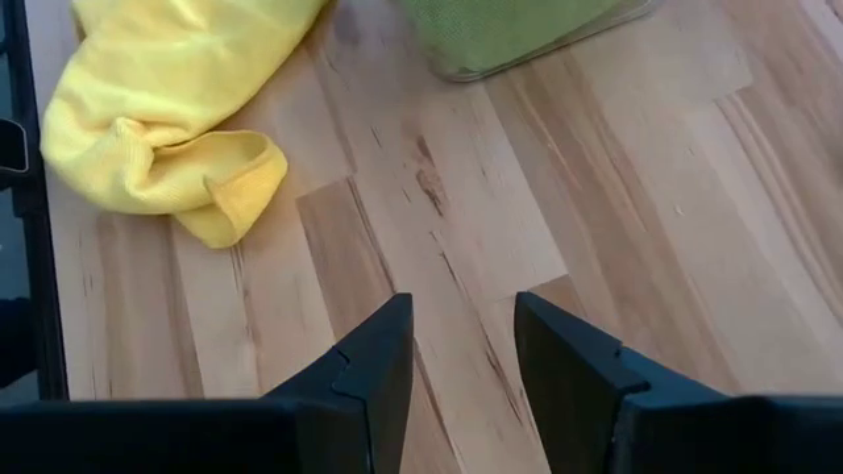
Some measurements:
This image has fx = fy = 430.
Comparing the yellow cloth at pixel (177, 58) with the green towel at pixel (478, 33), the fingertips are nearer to the green towel.
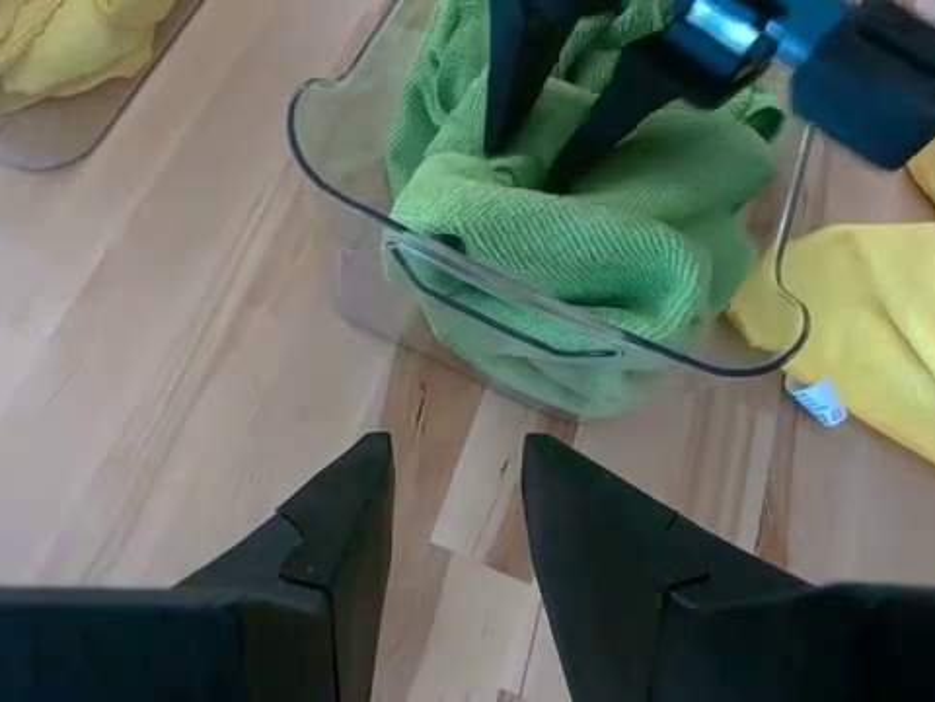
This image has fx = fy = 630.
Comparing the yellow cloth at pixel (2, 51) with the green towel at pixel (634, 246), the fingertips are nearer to the green towel.
